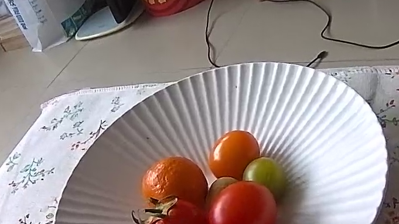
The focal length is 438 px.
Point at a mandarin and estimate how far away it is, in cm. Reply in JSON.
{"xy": [175, 180], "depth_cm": 24.7}
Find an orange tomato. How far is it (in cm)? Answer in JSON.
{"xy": [234, 152], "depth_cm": 26.8}
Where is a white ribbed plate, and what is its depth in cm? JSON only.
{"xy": [320, 115], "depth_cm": 27.4}
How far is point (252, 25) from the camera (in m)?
1.124
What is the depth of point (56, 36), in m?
1.452
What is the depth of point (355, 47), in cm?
94.2
